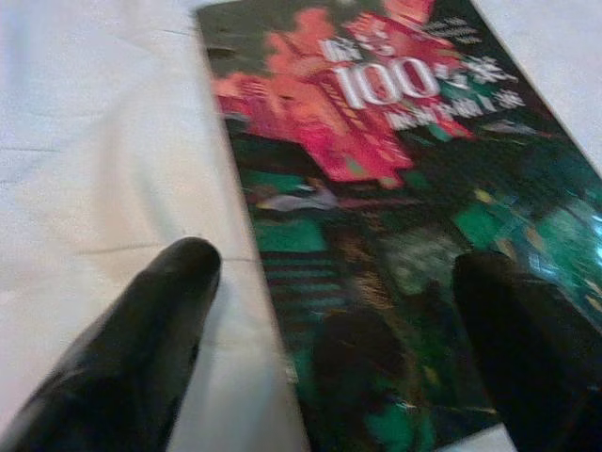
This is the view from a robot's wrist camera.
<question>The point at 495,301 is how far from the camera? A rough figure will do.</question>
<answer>The range from the camera to the point at 495,301 is 76 millimetres.</answer>
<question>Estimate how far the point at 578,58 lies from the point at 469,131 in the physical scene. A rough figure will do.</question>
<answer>The point at 469,131 and the point at 578,58 are 84 millimetres apart.</answer>
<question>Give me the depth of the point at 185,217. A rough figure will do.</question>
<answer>Seen from the camera, the point at 185,217 lies at a depth of 116 millimetres.</answer>
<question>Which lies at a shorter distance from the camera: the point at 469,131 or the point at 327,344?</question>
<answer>Comparing the point at 469,131 with the point at 327,344, the nearer to the camera is the point at 327,344.</answer>
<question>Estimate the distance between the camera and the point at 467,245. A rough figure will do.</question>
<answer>The point at 467,245 lies at roughly 118 millimetres from the camera.</answer>
